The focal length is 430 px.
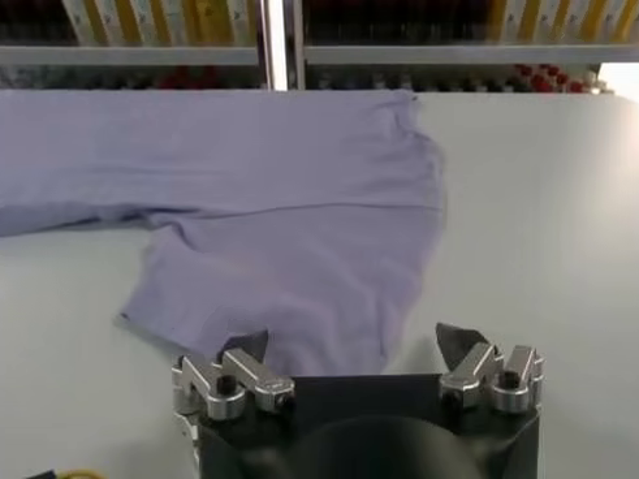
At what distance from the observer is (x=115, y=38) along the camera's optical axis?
1.027 m

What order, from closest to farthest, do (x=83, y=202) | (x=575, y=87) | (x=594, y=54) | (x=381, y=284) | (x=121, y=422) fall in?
(x=121, y=422)
(x=381, y=284)
(x=83, y=202)
(x=594, y=54)
(x=575, y=87)

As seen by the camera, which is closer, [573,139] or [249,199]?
[249,199]

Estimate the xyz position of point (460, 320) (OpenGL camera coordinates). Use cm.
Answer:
(8.4, -4.8, -25.1)

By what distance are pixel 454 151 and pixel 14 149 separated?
43.3 centimetres

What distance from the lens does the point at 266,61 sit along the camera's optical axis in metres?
0.934

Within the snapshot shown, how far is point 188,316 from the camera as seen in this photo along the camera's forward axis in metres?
0.258

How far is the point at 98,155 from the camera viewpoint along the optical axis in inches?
16.76

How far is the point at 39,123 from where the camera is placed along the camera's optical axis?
0.488 metres

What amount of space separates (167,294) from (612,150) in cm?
43.1

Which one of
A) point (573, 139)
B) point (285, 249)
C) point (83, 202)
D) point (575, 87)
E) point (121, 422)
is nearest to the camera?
point (121, 422)

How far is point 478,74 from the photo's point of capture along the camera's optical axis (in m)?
1.251

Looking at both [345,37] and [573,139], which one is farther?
[345,37]

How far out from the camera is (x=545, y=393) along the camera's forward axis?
21.1cm

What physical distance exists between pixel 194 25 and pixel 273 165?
30.96 inches

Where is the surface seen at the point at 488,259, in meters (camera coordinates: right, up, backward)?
(0.117, -0.014, -0.292)

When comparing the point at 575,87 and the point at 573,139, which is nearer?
the point at 573,139

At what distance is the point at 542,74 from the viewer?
1158 millimetres

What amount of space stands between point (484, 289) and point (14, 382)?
0.886 ft

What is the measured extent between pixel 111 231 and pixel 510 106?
45.0 centimetres

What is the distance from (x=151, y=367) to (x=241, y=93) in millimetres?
401

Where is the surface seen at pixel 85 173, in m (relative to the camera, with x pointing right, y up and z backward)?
(-0.210, 0.059, -0.399)

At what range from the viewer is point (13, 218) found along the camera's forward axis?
330mm
